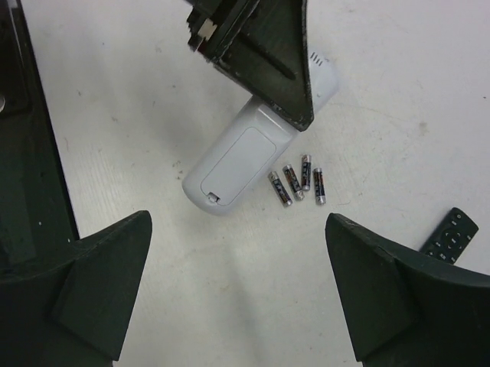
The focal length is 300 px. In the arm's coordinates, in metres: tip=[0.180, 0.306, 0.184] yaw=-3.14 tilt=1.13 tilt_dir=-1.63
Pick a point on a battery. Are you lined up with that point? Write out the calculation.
Battery: pixel (279, 189)
Spot straight below the gripper: (216, 242)
Error right in the image ≈ 0.070 m
Error up in the image ≈ 0.060 m
Image right, in the arm's axes = (cos(yaw), sin(yaw)) = (cos(-3.14), sin(-3.14)) = (-1.000, -0.002)
Image up, in the arm's axes = (-sin(yaw), cos(yaw)) = (0.002, -1.000)
Move = error right × image right + error up × image up = 0.070 × (-1.000, -0.002) + 0.060 × (0.002, -1.000) = (-0.070, -0.060) m
Goal = tip + move = (0.180, 0.306) + (-0.070, -0.060) = (0.110, 0.246) m
Length of the move = √((-0.070)² + (-0.060)²) = 0.092 m
Lined up (within 0.02 m)? 0.092 ≥ 0.02, so no
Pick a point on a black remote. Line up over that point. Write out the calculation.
Black remote: pixel (446, 244)
Spot straight below the gripper: (216, 242)
Error right in the image ≈ 0.267 m
Error up in the image ≈ 0.000 m
Image right, in the arm's axes = (cos(yaw), sin(yaw)) = (cos(-3.14), sin(-3.14)) = (-1.000, -0.002)
Image up, in the arm's axes = (-sin(yaw), cos(yaw)) = (0.002, -1.000)
Move = error right × image right + error up × image up = 0.267 × (-1.000, -0.002) + 0.000 × (0.002, -1.000) = (-0.267, -0.001) m
Goal = tip + move = (0.180, 0.306) + (-0.267, -0.001) = (-0.087, 0.305) m
Length of the move = √((-0.267)² + (-0.001)²) = 0.267 m
Lined up before the move (within 0.02 m)? 0.267 ≥ 0.02, so no
